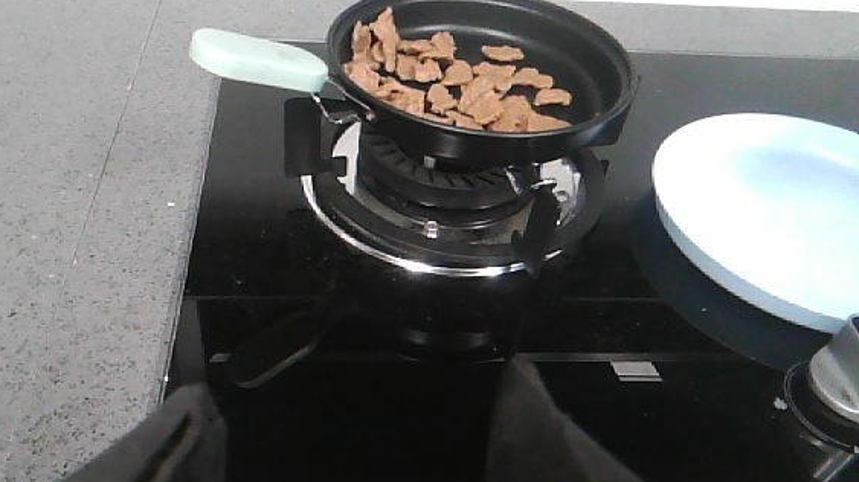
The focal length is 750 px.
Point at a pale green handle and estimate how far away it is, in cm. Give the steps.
Location: (234, 55)
Opposite edges: (191, 46), (327, 76)
Span in pixels = √((327 − 191)² + (76 − 46)²) = 139 px
Real span ≈ 6.2 cm
Depth = focal length × real span ÷ span in pixels = 750 × 6.2 ÷ 139 = 33.5 cm
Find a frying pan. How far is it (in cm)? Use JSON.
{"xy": [562, 43], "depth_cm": 44.5}
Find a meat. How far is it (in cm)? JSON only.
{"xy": [501, 54], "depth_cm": 44.6}
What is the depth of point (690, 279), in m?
0.41
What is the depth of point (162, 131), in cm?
48.7
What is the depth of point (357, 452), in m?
0.32
